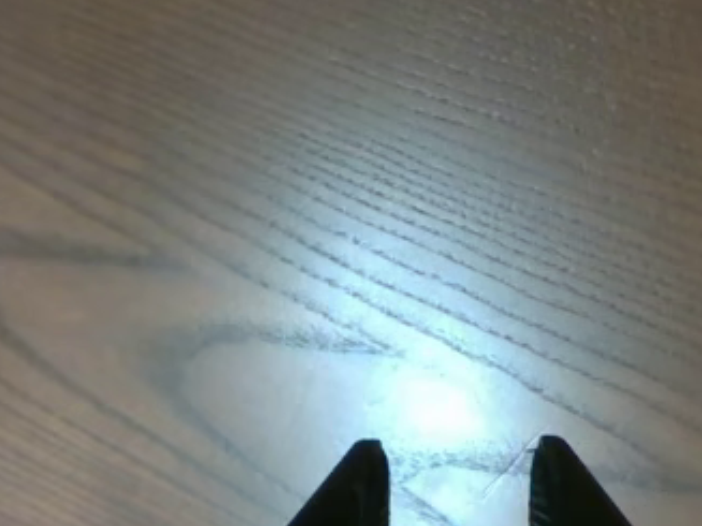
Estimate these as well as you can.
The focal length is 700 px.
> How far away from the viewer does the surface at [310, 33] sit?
21.6 cm
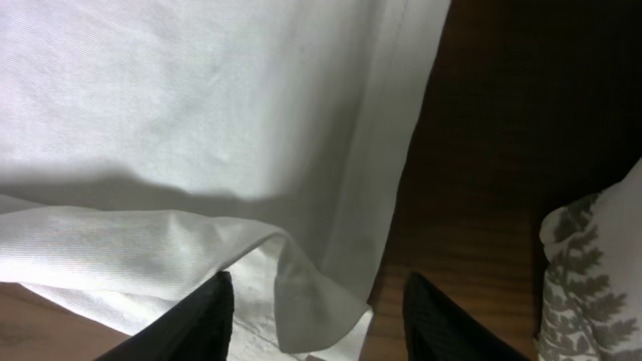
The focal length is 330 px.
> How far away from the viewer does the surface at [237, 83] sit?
10.7 cm
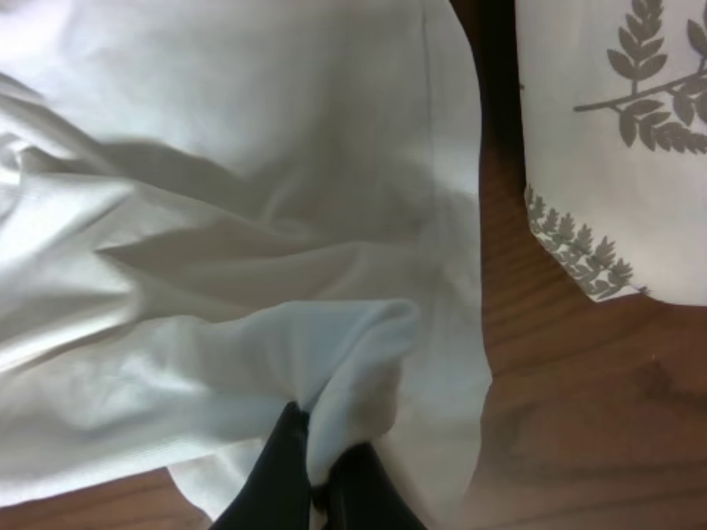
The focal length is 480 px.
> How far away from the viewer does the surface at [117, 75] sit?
19.8 cm
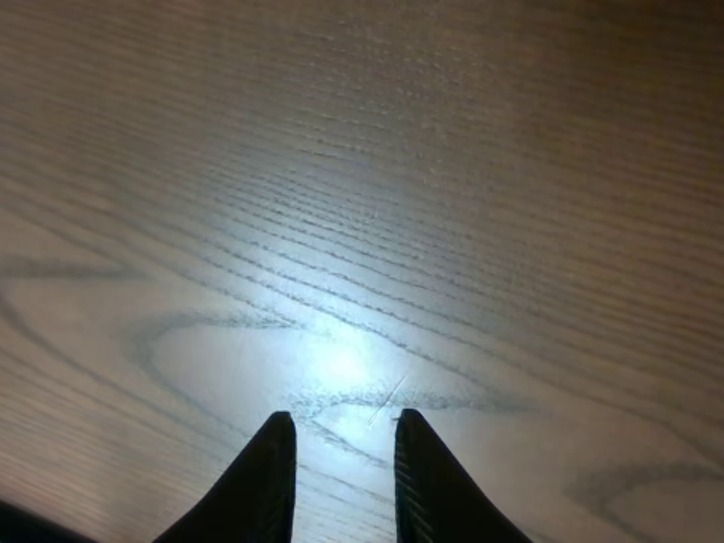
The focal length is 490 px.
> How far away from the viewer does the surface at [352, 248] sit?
21.4 cm
